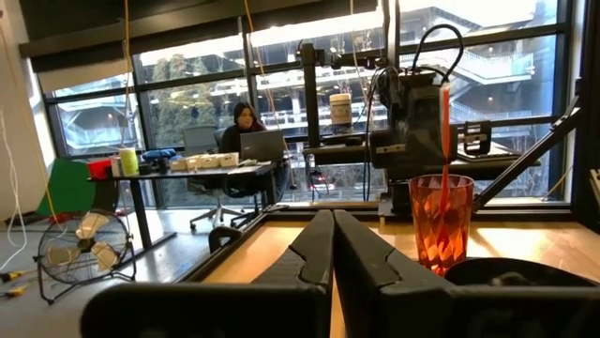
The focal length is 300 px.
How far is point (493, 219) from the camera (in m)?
0.697
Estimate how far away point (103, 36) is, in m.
3.742
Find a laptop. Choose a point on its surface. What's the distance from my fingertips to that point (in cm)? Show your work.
Where the fingertips would meet: at (331, 225), depth ≈ 11.0 cm
Laptop: at (263, 145), depth ≈ 248.4 cm
Forward = object depth - fingertip depth = 248.4 - 11.0 = 237.4 cm
Right of the fingertips ≈ -32.8 cm
Down from the fingertips ≈ -23.2 cm
Total distance = sqrt(forward^2 + right^2 + down^2) = sqrt(237.4^2 + (-32.8)^2 + (-23.2)^2) = 240.8 cm
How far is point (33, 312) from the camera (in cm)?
216.6
